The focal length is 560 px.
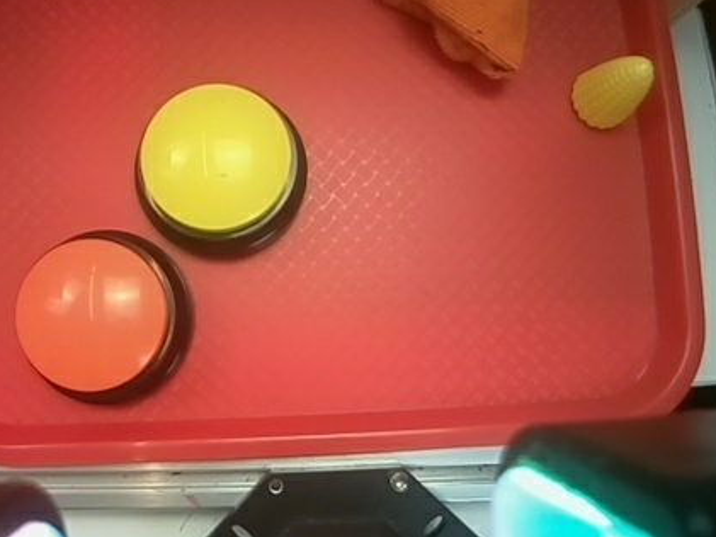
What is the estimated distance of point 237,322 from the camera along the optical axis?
289 millimetres

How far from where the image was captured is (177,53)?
0.305m

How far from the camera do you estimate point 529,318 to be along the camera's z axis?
313 millimetres

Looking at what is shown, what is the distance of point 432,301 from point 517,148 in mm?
99

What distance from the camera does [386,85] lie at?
1.049 feet

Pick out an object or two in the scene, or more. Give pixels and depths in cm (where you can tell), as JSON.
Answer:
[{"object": "orange domed button", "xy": [92, 313]}, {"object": "pale-yellow domed button", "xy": [220, 160], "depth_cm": 25.9}]

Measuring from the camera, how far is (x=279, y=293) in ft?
0.966

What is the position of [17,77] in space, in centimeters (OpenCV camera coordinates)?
(-18.6, -10.7, 29.1)

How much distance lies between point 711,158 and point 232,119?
11.06 inches

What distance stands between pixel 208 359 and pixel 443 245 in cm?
13.9

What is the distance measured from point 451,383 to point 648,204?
5.94 inches

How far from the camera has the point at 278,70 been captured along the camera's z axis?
312 mm

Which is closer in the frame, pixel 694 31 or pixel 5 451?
pixel 5 451

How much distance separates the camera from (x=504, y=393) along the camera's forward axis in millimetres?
305

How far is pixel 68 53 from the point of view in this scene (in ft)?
0.973

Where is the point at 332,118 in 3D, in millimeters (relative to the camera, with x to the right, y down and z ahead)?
(-14, -82, 313)
